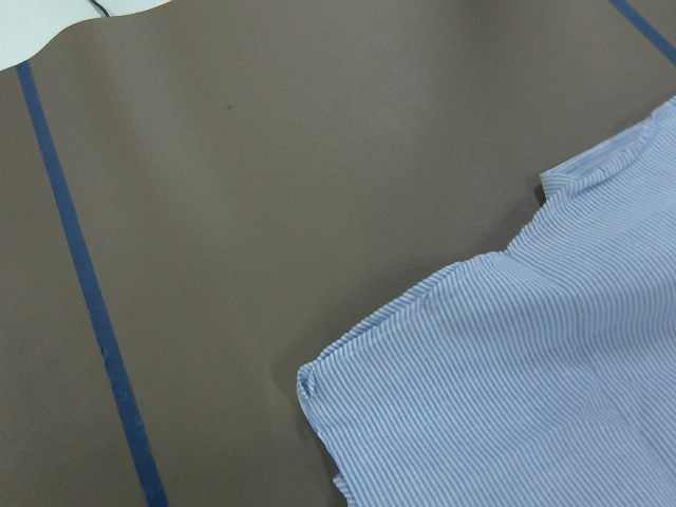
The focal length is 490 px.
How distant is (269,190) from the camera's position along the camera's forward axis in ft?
0.99

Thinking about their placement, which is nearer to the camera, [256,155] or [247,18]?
[256,155]

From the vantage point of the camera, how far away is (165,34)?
0.36m

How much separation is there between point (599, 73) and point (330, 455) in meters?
0.29

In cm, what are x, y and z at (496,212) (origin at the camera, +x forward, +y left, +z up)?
(28.7, -9.2, 2.5)

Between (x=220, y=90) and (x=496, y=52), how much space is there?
189mm

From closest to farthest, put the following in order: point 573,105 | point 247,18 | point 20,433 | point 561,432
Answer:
point 561,432 < point 20,433 < point 573,105 < point 247,18

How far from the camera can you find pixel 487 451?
23.5cm

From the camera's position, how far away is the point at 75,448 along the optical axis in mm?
252

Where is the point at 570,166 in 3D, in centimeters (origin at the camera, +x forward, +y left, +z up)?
(29.4, -13.9, 5.4)

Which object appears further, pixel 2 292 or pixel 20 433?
pixel 2 292

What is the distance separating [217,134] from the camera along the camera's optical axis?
12.65 inches

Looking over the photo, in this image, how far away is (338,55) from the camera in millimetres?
340

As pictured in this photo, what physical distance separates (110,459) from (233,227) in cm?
14.0

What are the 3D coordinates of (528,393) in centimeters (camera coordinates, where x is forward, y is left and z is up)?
(24.5, -9.5, -6.8)

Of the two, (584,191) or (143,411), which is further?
(584,191)

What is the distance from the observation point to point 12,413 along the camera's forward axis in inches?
10.28

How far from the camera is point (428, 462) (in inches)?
9.26

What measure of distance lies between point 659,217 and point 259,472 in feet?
0.83

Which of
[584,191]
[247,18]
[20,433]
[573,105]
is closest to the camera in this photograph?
[20,433]

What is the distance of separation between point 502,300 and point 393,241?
69mm

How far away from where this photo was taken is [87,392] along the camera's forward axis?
0.863ft

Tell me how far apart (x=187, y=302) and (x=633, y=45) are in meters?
0.33
